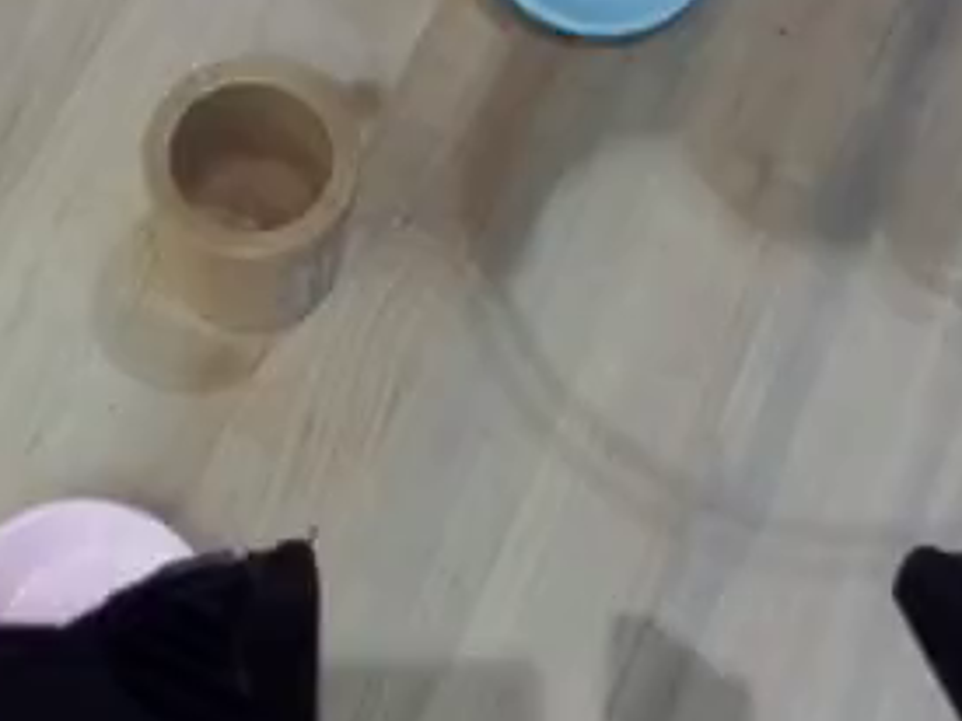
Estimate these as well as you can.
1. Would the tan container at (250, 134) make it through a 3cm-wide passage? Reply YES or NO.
NO
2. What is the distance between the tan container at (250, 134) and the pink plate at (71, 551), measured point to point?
13cm
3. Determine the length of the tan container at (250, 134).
8cm
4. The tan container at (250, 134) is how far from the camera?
36cm
